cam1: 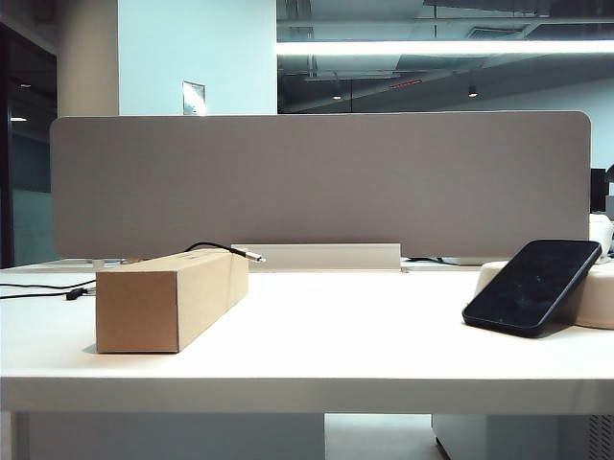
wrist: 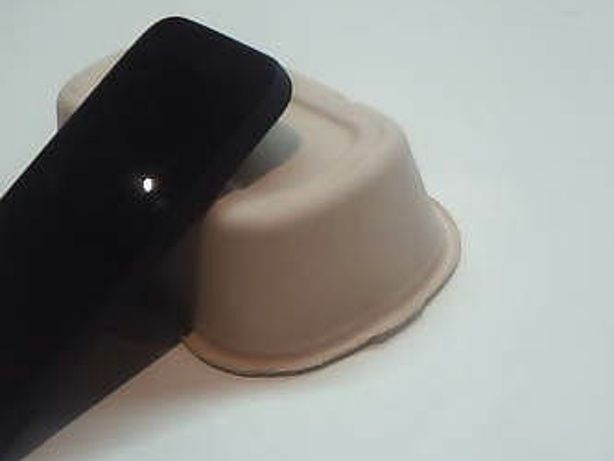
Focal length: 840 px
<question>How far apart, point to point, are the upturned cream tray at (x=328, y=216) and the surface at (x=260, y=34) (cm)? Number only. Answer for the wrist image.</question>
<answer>23.4</answer>
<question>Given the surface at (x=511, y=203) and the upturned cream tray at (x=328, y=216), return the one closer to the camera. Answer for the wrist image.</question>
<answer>upturned cream tray at (x=328, y=216)</answer>
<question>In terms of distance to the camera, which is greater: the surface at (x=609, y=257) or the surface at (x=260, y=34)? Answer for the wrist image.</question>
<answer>surface at (x=260, y=34)</answer>
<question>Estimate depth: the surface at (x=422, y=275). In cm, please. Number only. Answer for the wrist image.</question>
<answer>30.2</answer>
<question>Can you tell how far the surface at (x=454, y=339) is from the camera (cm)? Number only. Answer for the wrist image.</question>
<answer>28.6</answer>
